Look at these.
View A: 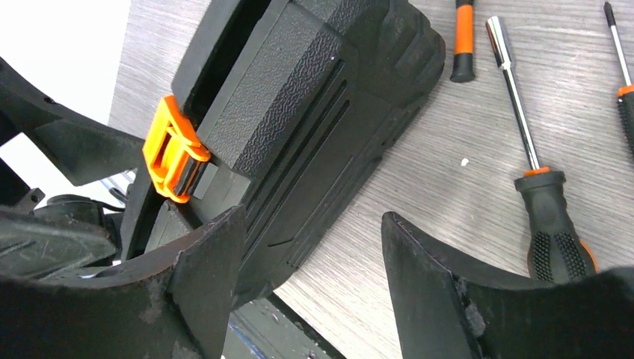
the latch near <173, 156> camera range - 163 millimeters
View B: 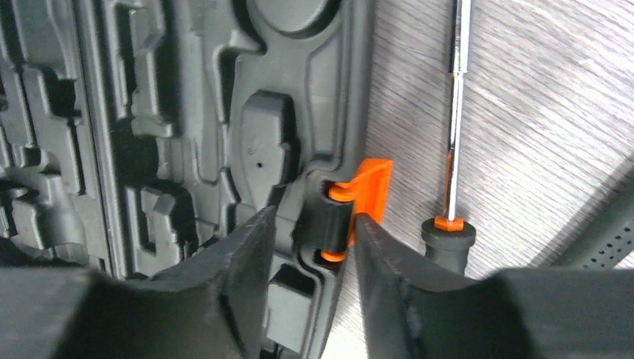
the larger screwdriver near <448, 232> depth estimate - 151 millimeters
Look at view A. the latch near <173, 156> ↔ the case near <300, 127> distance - 68 millimeters
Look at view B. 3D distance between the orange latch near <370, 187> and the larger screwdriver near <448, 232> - 43 millimeters
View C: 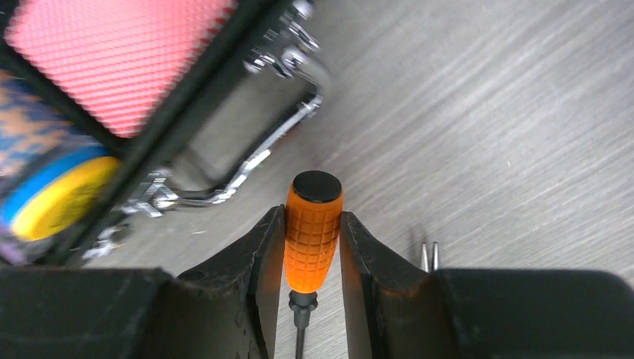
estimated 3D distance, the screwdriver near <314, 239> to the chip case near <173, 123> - 78 millimeters
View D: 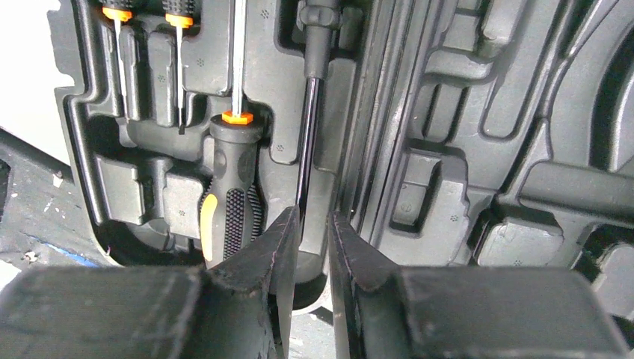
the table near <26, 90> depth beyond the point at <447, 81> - 49 millimeters
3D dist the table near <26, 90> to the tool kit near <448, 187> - 246 millimeters
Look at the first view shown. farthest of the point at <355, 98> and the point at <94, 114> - the point at <94, 114>
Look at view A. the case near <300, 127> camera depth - 147 millimeters
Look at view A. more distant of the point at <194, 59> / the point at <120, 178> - the point at <120, 178>
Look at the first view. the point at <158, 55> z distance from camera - 472 millimeters
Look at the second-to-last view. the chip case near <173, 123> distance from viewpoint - 136 millimeters
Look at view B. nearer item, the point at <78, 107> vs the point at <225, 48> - the point at <225, 48>
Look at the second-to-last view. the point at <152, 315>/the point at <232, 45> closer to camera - the point at <152, 315>
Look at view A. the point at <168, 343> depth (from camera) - 76 millimeters
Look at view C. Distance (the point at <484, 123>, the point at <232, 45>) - 122 millimeters
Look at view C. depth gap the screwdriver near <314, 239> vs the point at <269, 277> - 48 millimeters
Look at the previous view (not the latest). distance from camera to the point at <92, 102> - 149 millimeters
